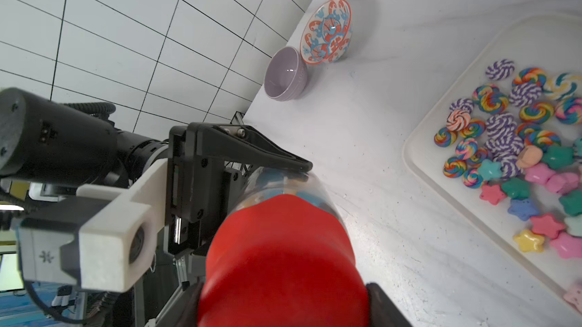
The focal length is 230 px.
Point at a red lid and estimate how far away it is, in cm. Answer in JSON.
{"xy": [280, 280], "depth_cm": 7.5}
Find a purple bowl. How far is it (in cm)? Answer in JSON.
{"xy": [284, 74], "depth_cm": 55.6}
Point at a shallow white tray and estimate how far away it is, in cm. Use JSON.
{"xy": [419, 159], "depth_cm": 34.2}
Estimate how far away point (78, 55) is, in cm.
48.4
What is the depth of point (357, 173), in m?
0.413
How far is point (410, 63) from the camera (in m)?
0.375
